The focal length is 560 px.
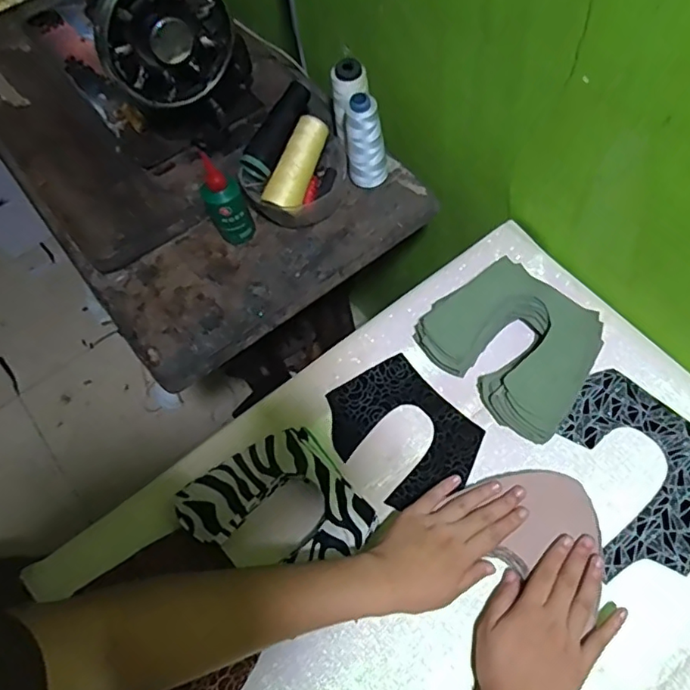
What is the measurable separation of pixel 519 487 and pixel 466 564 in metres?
0.09

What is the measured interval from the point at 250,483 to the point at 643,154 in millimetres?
438

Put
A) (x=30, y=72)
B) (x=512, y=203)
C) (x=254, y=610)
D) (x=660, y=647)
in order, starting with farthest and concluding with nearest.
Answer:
(x=30, y=72) > (x=512, y=203) > (x=660, y=647) > (x=254, y=610)

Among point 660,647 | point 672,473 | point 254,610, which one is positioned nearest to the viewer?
point 254,610

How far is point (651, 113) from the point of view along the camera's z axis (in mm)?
415

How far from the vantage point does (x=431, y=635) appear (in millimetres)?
468

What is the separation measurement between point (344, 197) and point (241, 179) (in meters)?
0.12

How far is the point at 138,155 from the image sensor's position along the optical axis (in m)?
0.74

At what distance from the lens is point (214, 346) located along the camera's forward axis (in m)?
0.64

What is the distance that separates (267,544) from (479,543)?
19.8 centimetres

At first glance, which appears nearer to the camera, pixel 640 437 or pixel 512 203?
pixel 640 437

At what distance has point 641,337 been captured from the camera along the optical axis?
56.8 cm

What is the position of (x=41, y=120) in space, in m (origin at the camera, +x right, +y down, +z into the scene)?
(-0.379, -0.283, 0.772)

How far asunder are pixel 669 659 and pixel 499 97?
0.54 m

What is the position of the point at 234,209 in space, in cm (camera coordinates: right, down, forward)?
(-11.8, -14.8, 64.0)

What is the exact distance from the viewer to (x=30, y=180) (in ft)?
2.44

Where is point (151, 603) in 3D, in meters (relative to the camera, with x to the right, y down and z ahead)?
(-0.119, 0.163, 0.358)

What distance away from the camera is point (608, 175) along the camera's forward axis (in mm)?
484

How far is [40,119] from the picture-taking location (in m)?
0.78

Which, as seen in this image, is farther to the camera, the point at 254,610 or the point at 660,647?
the point at 660,647

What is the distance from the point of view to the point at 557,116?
502 mm

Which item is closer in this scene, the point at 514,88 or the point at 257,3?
the point at 514,88
